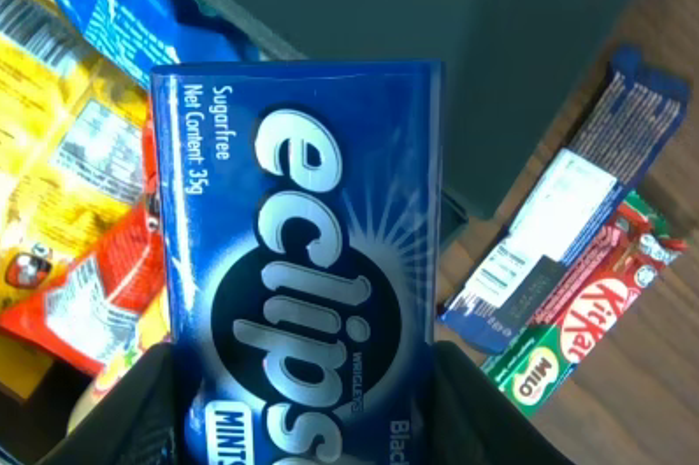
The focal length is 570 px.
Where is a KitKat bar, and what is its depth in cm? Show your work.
Position in the image: (629, 251)
Endpoints: (560, 285), (608, 329)
Apparent size = √((608 − 560)² + (329 − 285)²) = 65 px
Actual size ≈ 2.9 cm
Depth = focal length × actual size / apparent size = 570 × 2.9 / 65 = 25.4 cm
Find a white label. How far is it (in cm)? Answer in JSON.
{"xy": [227, 414], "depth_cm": 7.7}
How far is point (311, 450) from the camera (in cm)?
7.7
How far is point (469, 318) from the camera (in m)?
0.256
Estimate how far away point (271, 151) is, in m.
0.070
